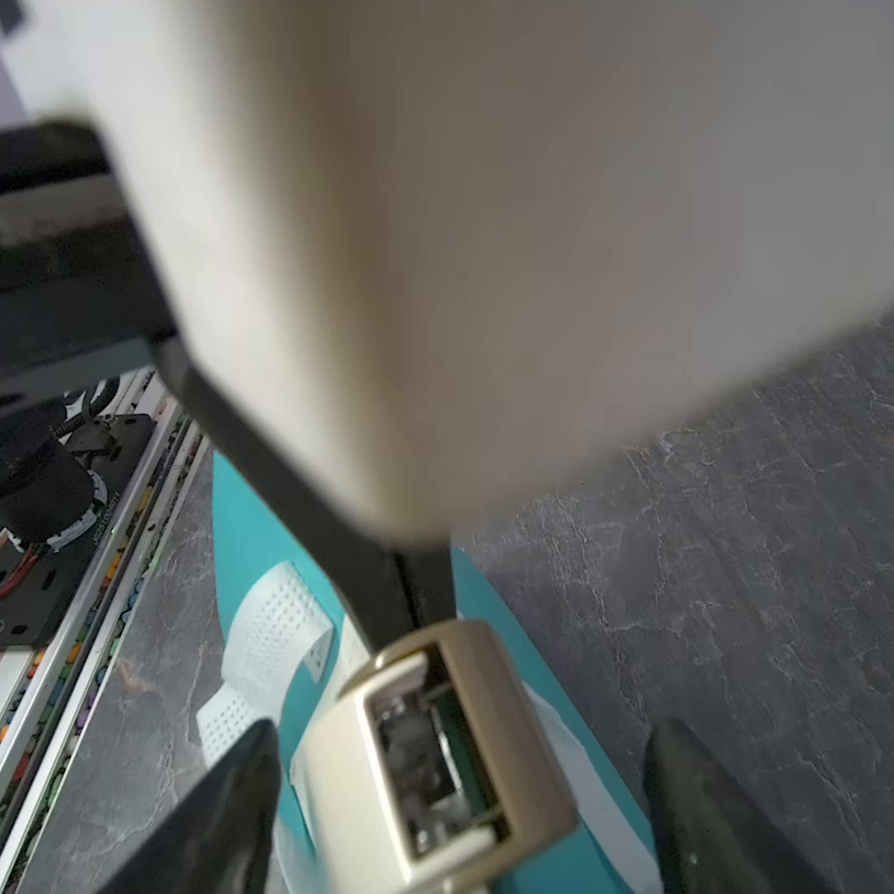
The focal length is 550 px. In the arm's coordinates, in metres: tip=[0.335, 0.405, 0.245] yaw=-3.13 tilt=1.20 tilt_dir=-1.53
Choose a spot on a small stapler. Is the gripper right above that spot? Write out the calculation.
Small stapler: at (436, 776)
Going straight down, the gripper lands at: (505, 893)
Error right in the image: about -0.003 m
Error up in the image: about -0.007 m, ignoring height (the point only appears above the landing spot because of the viewpoint)
Image right, in the arm's axes = (cos(yaw), sin(yaw)) = (cos(-3.13), sin(-3.13)) = (-1.000, -0.012)
Image up, in the arm's axes = (-sin(yaw), cos(yaw)) = (0.012, -1.000)
Move = error right * image right + error up * image up = -0.003 * (-1.000, -0.012) + (-0.007) * (0.012, -1.000) = (0.003, 0.007) m
Target = tip + move = (0.335, 0.405) + (0.003, 0.007) = (0.338, 0.412) m
Length of the move = sqrt(0.003^2 + 0.007^2) = 0.008 m
Lined up (within 0.02 m)? 0.008 < 0.02, so yes
